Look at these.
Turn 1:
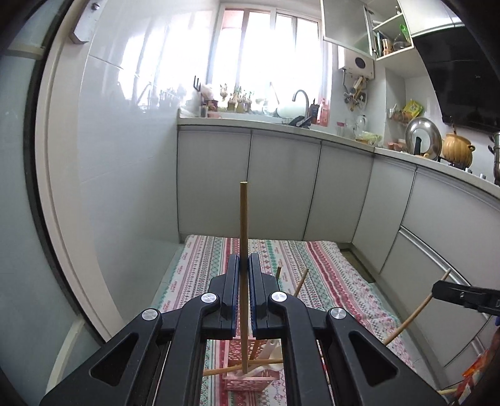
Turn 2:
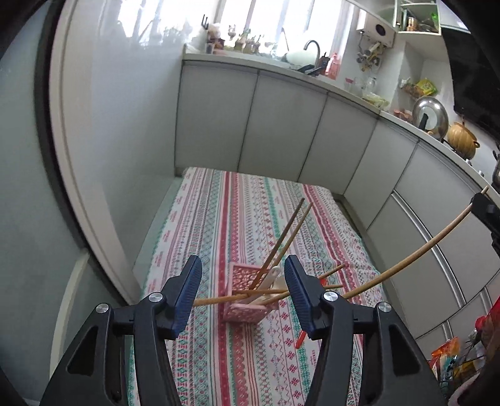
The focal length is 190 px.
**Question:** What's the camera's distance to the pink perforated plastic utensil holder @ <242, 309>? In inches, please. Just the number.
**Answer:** 10.4

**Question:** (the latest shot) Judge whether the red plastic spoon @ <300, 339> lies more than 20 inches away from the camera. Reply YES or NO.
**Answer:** NO

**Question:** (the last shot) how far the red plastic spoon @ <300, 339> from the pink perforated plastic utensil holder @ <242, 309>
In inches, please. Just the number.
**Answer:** 6.2

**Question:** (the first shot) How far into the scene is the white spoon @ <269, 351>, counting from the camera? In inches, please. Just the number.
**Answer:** 8.9

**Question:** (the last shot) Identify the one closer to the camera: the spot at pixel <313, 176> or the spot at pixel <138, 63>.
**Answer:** spot at pixel <138, 63>

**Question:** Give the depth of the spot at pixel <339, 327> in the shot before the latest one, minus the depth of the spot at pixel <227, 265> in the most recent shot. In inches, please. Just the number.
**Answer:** -14.0

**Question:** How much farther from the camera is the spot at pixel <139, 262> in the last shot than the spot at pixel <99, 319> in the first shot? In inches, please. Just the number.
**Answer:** 19.3

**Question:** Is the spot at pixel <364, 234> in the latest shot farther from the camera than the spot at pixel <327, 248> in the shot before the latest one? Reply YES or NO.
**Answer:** YES

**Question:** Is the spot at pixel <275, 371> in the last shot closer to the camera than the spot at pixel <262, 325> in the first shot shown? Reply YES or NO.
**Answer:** NO

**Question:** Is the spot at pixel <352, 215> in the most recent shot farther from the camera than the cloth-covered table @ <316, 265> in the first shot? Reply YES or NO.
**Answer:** YES

